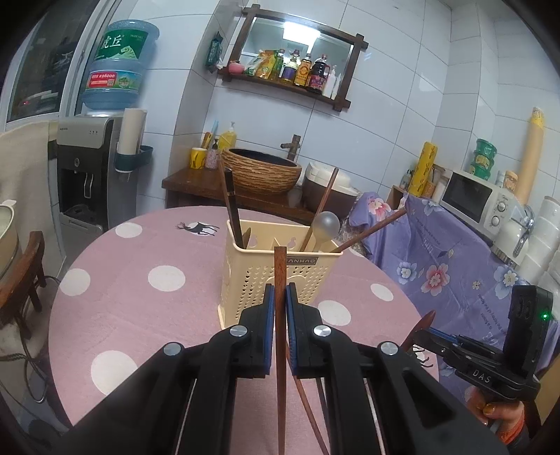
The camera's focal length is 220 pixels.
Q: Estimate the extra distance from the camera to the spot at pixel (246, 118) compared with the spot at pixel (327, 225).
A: 81 cm farther.
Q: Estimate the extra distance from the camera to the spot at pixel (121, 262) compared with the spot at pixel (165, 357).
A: 26 cm farther.
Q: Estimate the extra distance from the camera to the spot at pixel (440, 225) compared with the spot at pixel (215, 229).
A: 30 cm farther.
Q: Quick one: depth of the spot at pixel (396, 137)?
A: 116 cm.
